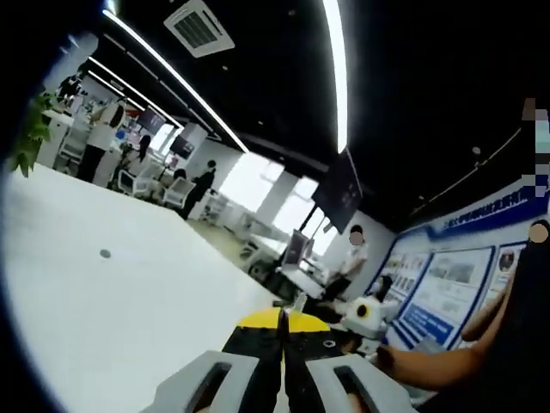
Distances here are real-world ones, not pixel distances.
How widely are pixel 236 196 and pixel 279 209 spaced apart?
1.32m

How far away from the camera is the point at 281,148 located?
417.0cm

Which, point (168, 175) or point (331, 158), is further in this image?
point (331, 158)

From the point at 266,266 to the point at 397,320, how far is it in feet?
6.30

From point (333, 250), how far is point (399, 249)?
61.62 inches

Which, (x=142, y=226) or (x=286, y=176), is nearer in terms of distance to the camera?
(x=142, y=226)

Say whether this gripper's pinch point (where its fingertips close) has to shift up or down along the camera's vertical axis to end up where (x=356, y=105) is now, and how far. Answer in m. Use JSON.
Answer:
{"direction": "up", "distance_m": 1.481}

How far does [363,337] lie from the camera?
0.788 feet

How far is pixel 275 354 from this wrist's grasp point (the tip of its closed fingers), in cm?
6.6

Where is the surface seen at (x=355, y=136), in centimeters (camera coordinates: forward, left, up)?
(236.8, -106.6, 129.6)

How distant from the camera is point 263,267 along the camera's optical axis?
2515 millimetres

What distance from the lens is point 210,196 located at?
400.2cm

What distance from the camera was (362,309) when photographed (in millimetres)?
268

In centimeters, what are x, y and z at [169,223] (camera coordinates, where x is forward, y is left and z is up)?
(87.0, 63.8, -0.3)

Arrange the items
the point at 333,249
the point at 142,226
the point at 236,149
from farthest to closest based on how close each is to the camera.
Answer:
the point at 236,149
the point at 333,249
the point at 142,226

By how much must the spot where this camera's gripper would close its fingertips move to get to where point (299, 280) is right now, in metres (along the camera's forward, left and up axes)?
(0.864, -0.087, -0.277)

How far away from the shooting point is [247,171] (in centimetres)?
517.3

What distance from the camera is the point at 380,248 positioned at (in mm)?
3915

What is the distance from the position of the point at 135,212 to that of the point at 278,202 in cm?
420.0

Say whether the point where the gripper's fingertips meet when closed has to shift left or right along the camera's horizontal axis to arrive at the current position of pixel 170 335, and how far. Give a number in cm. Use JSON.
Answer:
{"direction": "left", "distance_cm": 24.2}

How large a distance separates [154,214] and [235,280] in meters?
0.57

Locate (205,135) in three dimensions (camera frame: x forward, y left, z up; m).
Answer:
(5.280, 2.680, 2.970)

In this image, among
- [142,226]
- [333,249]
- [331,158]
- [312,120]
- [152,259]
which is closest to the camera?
[152,259]

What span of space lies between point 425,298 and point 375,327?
1944mm

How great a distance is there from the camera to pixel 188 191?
8.968 ft

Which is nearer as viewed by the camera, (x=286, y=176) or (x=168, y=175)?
(x=168, y=175)

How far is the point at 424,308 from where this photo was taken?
132.9cm
